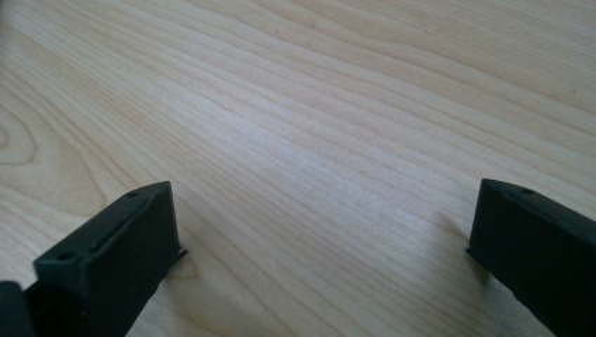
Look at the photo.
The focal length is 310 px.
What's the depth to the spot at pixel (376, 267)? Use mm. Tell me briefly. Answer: Depth: 96 mm.
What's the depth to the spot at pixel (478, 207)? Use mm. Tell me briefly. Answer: Depth: 81 mm.
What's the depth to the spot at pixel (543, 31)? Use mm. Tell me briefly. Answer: Depth: 146 mm.
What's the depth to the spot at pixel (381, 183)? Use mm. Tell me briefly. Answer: Depth: 110 mm.
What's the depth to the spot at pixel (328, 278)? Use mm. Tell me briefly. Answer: Depth: 95 mm.
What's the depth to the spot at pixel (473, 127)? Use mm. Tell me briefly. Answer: Depth: 121 mm.
